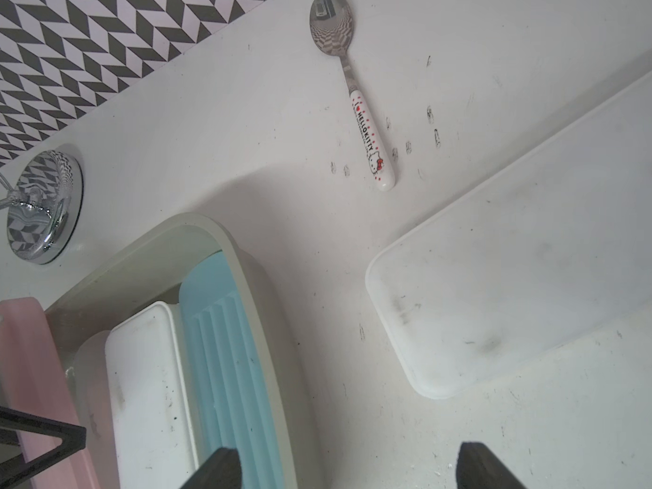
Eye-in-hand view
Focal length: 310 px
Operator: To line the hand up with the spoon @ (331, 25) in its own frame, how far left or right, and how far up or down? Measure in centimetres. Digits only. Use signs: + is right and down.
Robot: (0.2, -14.3)
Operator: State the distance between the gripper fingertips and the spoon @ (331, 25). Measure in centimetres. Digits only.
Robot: 29.8
